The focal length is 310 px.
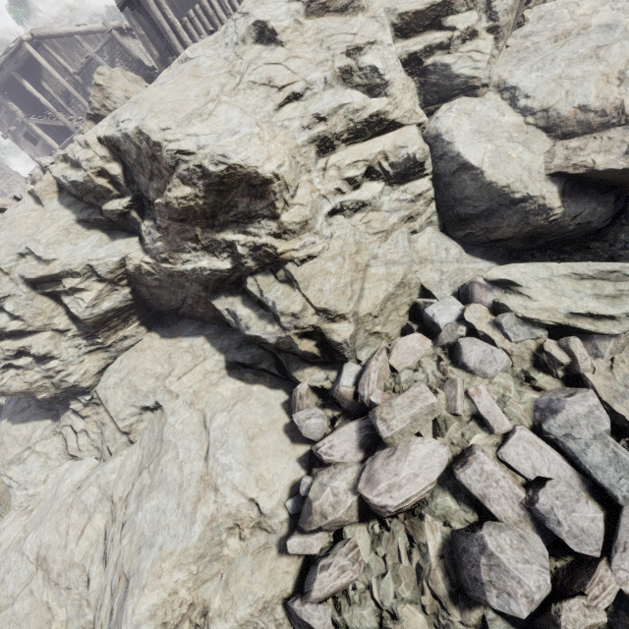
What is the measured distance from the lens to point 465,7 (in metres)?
6.39

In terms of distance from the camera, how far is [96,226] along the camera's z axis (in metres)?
7.14

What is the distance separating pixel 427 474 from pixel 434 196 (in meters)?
5.33

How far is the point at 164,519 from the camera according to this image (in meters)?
5.62

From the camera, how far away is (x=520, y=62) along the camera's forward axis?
7.16 metres

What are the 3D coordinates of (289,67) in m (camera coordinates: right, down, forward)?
(-0.46, -4.58, 5.82)

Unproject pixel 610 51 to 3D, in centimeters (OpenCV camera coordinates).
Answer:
(555, -492, 589)

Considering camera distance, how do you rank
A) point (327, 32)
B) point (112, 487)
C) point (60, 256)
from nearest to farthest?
point (327, 32) < point (60, 256) < point (112, 487)

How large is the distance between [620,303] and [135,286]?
30.5 ft

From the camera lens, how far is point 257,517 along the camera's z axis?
5453 mm

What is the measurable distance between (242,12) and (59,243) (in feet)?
20.1

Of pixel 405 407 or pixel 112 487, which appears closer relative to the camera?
pixel 405 407

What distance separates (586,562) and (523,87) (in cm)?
787

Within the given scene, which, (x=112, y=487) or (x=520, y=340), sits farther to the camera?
(x=112, y=487)

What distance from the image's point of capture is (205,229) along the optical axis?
5887mm

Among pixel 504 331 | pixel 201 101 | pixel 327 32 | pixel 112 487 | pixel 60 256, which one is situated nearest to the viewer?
pixel 504 331

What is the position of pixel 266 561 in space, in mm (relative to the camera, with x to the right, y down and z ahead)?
(-777, 4028, 5125)

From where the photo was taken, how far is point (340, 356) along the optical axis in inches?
236

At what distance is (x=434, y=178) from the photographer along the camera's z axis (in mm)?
6566

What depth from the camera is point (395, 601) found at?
4.14 metres

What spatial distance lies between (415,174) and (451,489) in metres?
5.62

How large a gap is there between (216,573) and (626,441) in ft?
20.5
